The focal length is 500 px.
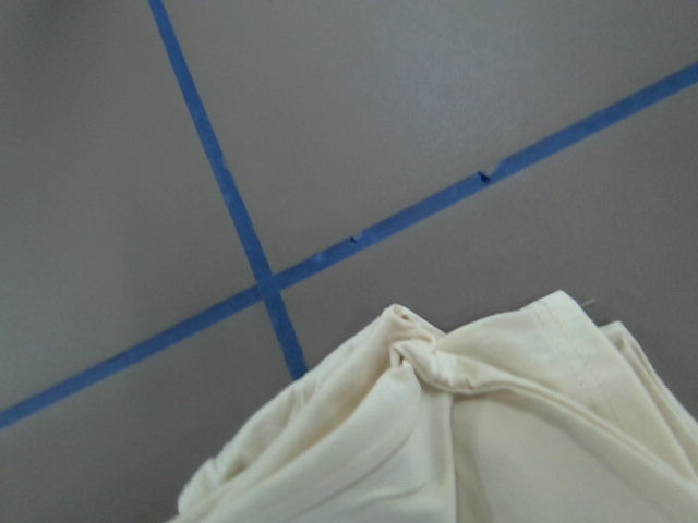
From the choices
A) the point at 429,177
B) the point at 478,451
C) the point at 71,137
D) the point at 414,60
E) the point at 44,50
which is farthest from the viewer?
the point at 44,50

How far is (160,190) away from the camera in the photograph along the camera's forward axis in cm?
28.5

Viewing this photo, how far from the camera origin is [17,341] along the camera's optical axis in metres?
0.28

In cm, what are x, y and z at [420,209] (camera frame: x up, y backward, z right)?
(2.5, -25.1, 3.5)

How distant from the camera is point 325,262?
25.3 cm

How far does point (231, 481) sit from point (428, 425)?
0.09 metres

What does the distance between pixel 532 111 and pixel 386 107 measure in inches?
2.94

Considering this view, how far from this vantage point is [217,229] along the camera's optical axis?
27.1 centimetres

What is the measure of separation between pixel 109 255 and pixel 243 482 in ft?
0.49

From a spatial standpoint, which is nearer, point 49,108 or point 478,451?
point 478,451

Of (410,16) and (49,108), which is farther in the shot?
(49,108)

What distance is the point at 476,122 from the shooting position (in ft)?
0.85

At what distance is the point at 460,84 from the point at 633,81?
0.274 ft

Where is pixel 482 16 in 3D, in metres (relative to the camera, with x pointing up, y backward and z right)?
(0.133, -0.275, 0.072)

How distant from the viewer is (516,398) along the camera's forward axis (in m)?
0.21

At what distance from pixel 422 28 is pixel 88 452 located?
0.944 feet

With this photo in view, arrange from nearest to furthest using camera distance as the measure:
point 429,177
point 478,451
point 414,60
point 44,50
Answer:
point 478,451, point 429,177, point 414,60, point 44,50

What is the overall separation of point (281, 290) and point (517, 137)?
14.0cm

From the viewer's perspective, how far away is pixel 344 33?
290 millimetres

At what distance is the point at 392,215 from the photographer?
0.828ft

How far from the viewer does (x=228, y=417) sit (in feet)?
0.80

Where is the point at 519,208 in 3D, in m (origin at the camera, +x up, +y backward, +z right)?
(0.025, -0.241, 0.081)

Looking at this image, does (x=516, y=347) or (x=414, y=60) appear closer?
(x=516, y=347)
